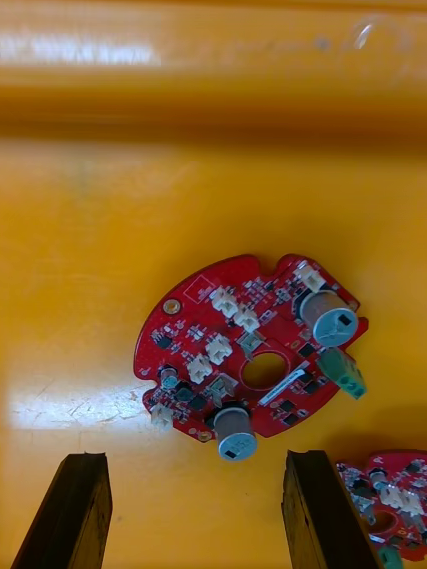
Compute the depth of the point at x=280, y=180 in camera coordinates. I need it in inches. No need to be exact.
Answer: Its depth is about 6 in.
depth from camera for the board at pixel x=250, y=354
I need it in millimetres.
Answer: Around 152 mm.
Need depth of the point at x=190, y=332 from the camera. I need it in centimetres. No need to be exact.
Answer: Looks like 15 cm.
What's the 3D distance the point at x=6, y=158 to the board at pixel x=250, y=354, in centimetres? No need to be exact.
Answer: About 11 cm apart.
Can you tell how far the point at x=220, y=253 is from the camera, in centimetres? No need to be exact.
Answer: Looks like 15 cm.
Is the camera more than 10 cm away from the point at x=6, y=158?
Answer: yes
